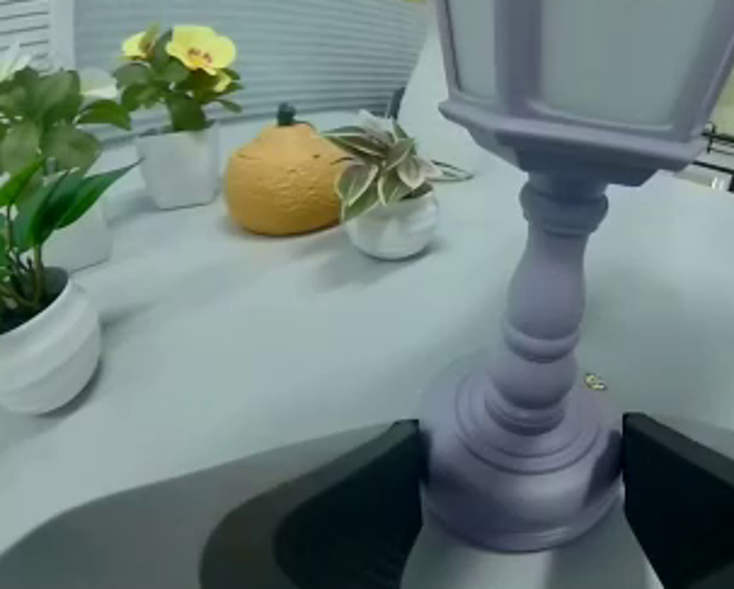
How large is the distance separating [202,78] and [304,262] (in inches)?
6.98

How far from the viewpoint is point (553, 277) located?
7.5 cm

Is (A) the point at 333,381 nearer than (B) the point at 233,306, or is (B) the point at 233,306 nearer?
(A) the point at 333,381

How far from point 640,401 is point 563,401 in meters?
0.063

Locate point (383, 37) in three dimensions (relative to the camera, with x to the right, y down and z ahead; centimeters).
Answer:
(-0.5, -72.4, 92.6)

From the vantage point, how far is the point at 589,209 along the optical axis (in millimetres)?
59

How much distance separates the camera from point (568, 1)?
0.103 feet

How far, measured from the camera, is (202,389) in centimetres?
16.4

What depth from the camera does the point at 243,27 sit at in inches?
27.31

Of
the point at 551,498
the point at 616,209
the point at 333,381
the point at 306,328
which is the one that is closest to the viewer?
the point at 551,498

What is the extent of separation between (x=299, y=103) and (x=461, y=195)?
0.683m

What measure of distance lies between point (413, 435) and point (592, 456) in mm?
57

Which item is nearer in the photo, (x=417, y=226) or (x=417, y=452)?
(x=417, y=452)

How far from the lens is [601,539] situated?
0.282 feet

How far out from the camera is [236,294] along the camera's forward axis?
0.730ft

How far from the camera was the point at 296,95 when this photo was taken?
84.7 centimetres

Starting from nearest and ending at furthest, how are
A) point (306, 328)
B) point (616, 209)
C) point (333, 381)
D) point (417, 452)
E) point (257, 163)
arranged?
1. point (417, 452)
2. point (333, 381)
3. point (306, 328)
4. point (257, 163)
5. point (616, 209)

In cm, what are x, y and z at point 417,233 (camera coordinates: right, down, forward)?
(2.9, -3.6, 22.0)

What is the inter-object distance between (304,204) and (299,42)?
29.34 inches

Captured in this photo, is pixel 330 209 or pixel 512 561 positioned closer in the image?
pixel 512 561

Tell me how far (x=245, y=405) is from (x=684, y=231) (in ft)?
1.189

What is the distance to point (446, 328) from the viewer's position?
0.180 m

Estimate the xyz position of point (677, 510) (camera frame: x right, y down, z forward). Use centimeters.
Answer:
(5.9, 5.1, 5.4)
